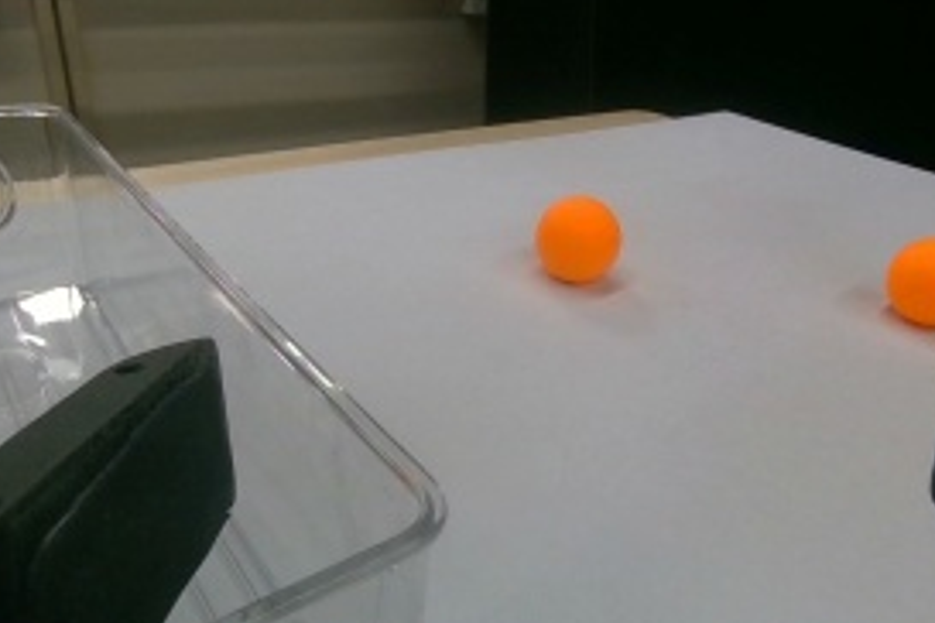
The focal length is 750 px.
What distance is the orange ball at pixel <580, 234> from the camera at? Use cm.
approximately 33.3 cm
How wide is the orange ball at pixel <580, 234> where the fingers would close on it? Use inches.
approximately 1.5 in
